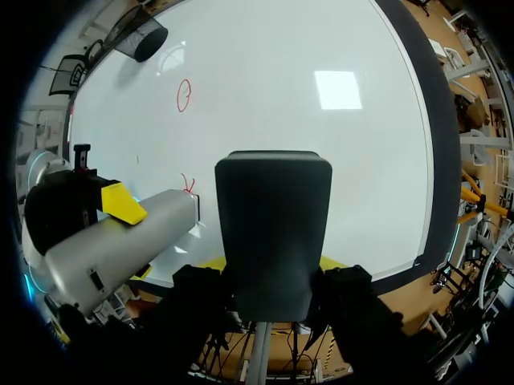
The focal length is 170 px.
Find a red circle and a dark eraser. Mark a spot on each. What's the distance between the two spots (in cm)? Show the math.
Red circle: pixel (183, 95), depth ≈ 17.9 cm
Dark eraser: pixel (273, 232), depth ≈ 7.8 cm
Difference across the image ≈ 19.1 cm
Depth difference = 17.9 − 7.8 = 10.1 cm
Distance = √(difference across the image² + depth difference²) = √(19.1² + 10.1²) = 21.6 cm
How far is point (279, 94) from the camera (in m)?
0.17
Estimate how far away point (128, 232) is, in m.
0.09
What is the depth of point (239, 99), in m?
0.18
